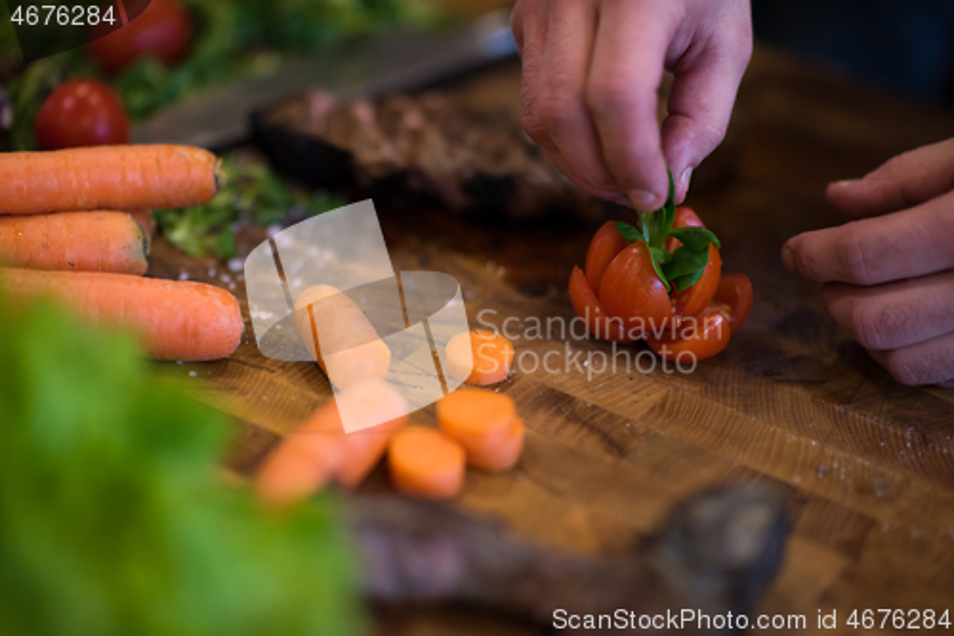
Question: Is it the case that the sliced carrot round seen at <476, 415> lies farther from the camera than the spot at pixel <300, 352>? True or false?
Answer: false

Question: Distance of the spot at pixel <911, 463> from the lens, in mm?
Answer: 371 mm from the camera.

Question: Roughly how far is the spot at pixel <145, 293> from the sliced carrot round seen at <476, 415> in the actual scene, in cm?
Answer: Roughly 14.1 cm.

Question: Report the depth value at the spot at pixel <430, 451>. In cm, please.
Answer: I'd say 33.9 cm.

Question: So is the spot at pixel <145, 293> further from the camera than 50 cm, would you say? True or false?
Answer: false

